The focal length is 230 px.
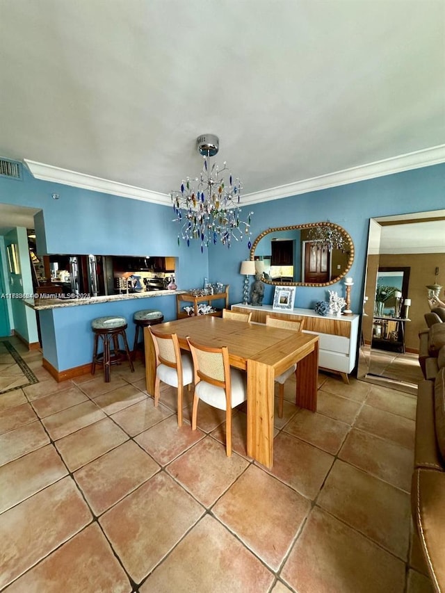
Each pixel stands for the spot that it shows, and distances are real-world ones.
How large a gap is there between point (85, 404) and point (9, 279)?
3832 mm

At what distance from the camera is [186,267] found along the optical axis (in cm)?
423

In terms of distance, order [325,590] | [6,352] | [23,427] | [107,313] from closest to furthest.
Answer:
[325,590] < [23,427] < [107,313] < [6,352]

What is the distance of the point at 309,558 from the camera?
1.14 meters

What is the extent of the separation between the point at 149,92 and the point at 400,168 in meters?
2.62

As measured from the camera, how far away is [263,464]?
1.66m

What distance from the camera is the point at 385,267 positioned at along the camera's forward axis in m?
2.77

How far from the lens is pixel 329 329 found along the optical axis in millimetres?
2848

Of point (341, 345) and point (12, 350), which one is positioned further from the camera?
point (12, 350)

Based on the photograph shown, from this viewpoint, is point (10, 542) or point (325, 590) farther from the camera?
point (10, 542)

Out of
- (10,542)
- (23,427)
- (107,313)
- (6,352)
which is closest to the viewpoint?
(10,542)

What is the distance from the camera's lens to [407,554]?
1146mm

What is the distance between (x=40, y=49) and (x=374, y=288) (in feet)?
11.5

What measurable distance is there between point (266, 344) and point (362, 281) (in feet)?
5.91

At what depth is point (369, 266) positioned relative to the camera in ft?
9.36

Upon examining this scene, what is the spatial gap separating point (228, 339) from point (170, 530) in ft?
4.14

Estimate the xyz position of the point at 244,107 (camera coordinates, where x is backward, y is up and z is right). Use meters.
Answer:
(-1.66, 1.36, 0.16)

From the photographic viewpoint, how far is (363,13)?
42.3 inches

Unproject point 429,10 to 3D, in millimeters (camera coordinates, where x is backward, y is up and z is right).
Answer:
(-1067, 1322, 954)

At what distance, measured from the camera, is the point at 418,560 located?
1.12 metres

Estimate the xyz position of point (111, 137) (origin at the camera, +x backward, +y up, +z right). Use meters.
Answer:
(-2.01, 1.39, -0.97)

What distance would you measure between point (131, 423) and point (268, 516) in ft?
4.49
